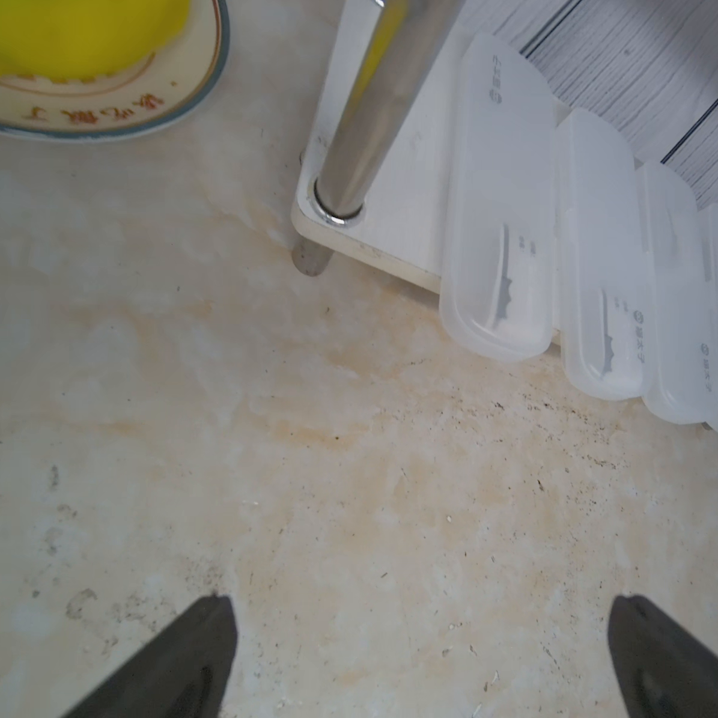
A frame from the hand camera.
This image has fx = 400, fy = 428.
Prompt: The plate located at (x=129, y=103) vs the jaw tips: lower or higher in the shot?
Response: higher

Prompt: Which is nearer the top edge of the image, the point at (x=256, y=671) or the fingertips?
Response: the fingertips

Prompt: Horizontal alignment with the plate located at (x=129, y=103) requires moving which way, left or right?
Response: left

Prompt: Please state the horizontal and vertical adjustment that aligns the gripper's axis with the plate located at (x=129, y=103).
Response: 6.2 in left and 4.5 in up

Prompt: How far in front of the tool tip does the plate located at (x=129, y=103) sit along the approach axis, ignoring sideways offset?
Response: 8.1 in

